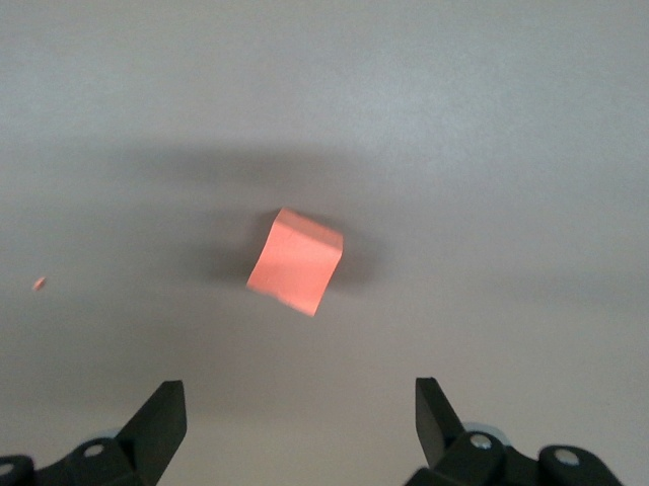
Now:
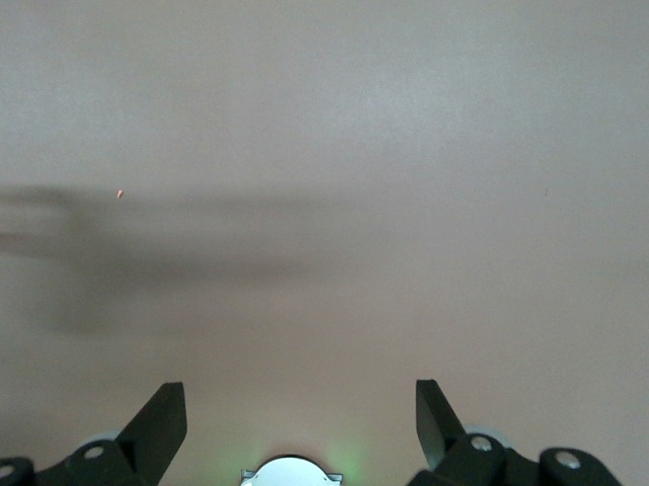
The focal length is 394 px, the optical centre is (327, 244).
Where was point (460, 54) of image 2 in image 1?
[579, 105]
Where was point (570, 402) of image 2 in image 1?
out of view
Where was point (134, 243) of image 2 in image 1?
[59, 352]
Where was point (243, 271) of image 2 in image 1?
[219, 400]
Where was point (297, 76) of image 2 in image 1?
[313, 126]
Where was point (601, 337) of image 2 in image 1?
out of view
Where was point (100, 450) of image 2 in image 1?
on the gripper
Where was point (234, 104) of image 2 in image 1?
[212, 164]
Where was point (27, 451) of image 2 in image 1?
out of view
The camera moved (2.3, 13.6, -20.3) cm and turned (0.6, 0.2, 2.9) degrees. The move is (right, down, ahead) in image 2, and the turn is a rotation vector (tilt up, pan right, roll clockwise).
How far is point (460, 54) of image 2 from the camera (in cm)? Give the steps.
Match in image 1: (579, 105)
Lens distortion: small
Corrected for the turn = (579, 105) rotated by (-0.6, -0.2, -2.9) degrees = (569, 97)
Parallax in x = 569 - 460 = 109 px
Pixels from centre = 569 - 327 = 242 px
Depth = (focal length * move right - pixels from centre * move ahead) / parallax = (394 * 2.3 - 242 * (-20.3)) / 109 = (906.2 - (-4912.6)) / 109 = 5818.8 / 109 = 53.4 cm
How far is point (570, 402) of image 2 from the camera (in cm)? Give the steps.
Match in image 1: out of view, so can't triangulate
Depth: about 66.7 cm
